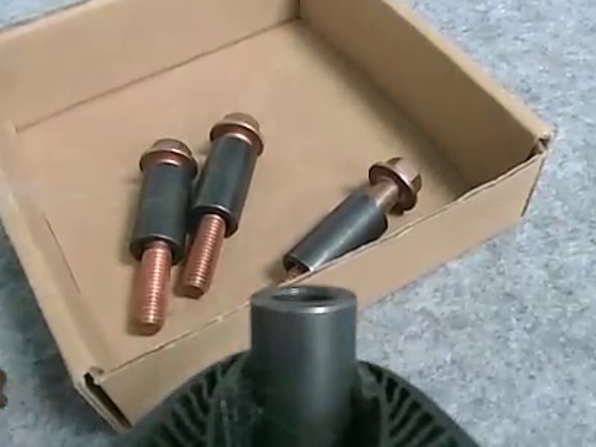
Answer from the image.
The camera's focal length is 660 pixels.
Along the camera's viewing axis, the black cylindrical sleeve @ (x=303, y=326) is 4.4 in out.
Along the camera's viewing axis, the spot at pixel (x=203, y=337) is 6.7 in out.
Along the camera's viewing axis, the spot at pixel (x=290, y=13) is 12.0 in out.
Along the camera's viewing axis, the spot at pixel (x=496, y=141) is 8.5 in out.
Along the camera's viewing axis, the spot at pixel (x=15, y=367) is 8.1 in out.
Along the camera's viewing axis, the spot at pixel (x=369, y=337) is 8.0 in out.
